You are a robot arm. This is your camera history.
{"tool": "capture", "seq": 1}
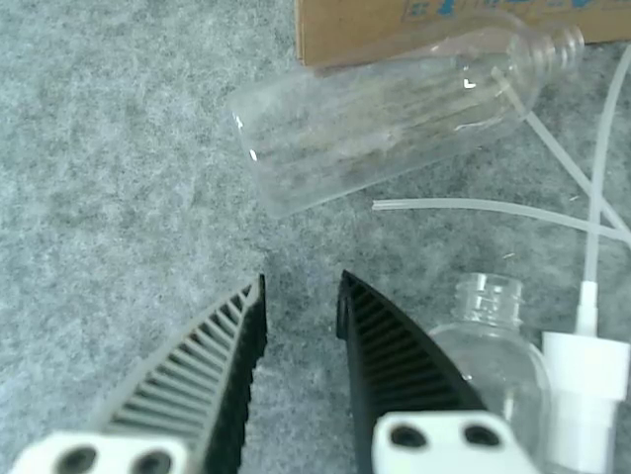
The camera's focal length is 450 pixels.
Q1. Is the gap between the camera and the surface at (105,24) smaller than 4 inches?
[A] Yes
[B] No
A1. [B]

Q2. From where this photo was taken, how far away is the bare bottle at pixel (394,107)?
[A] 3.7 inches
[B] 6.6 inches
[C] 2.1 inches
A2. [B]

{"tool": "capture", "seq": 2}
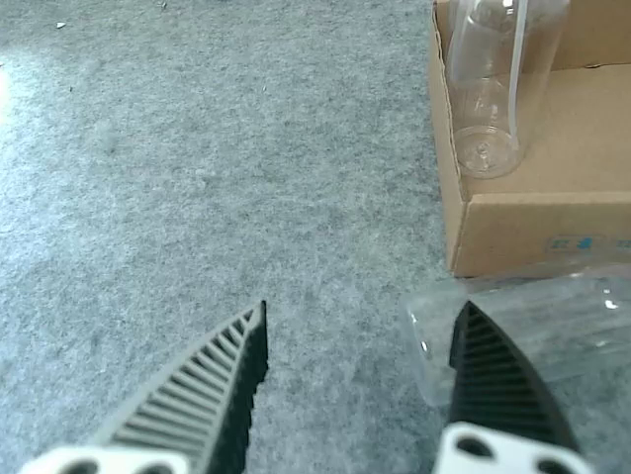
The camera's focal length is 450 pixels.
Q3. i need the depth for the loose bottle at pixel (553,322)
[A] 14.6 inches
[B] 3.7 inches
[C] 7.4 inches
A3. [C]

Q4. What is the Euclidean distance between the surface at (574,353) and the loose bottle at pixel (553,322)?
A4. 0.6 inches

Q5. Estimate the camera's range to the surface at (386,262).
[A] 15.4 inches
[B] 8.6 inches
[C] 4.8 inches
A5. [B]

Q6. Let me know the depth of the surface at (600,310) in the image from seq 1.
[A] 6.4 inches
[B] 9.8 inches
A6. [A]

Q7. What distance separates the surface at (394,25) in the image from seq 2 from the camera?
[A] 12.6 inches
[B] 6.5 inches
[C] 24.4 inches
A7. [A]

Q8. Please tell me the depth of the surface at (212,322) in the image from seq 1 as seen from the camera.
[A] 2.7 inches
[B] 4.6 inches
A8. [B]

